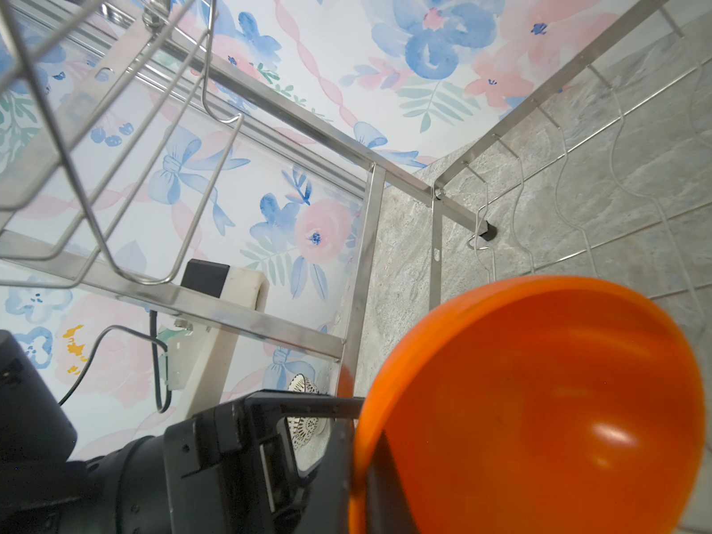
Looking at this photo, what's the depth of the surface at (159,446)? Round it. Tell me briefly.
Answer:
The camera is separated from the surface at (159,446) by 15 centimeters.
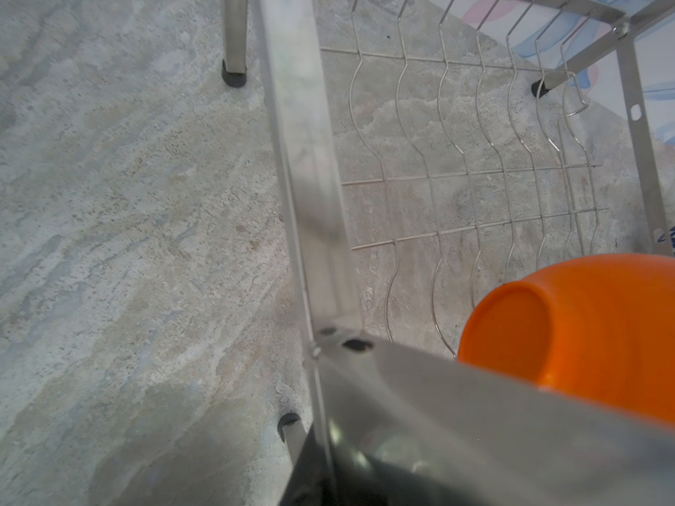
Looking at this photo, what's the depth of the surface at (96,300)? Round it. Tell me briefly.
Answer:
The camera is separated from the surface at (96,300) by 18 centimeters.
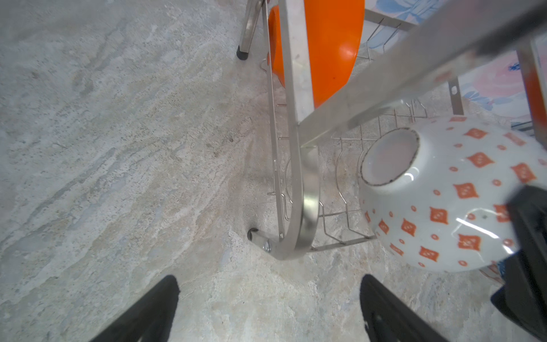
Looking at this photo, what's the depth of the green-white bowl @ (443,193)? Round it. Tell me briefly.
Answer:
The camera is separated from the green-white bowl @ (443,193) by 11 centimeters.
